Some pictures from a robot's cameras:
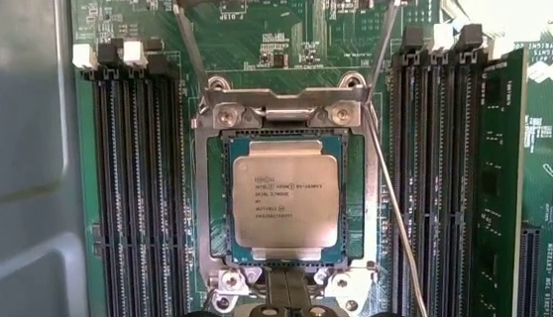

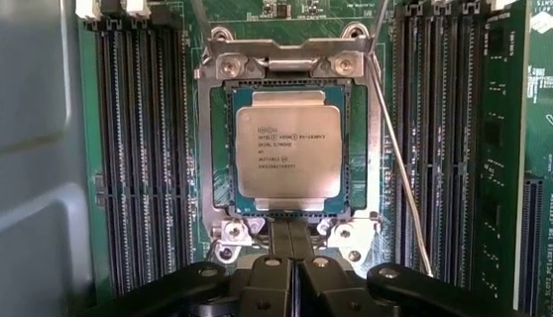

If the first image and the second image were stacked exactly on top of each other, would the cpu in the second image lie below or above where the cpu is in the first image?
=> above
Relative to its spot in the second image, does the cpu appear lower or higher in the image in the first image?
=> lower
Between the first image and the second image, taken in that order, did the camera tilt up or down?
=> down
